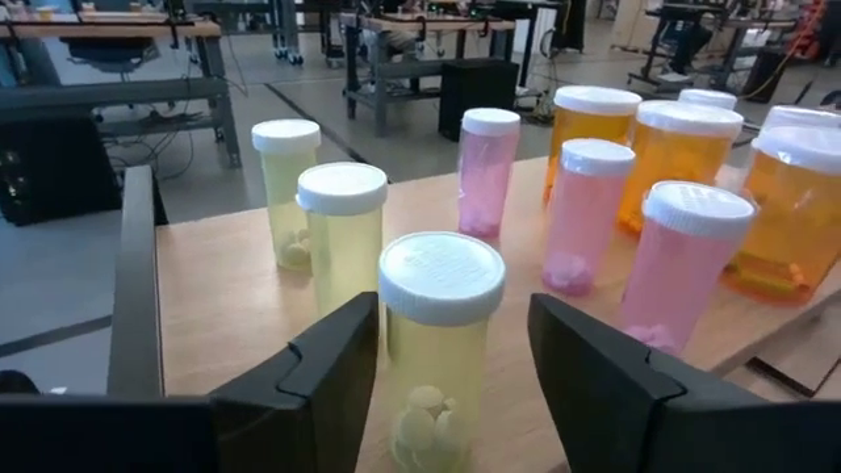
1. Please give the horizontal and the vertical move that line up the jaws with the white cap at column 448, row 302. Report lengths in mm.
5 mm to the left and 11 mm up
2. Must the end effector translate rightward to align with the wider orange bottle at column 786, row 256?
yes
3. Checking: how far is the wider orange bottle at column 786, row 256 from my camera right now? Report lengths in mm.
177 mm
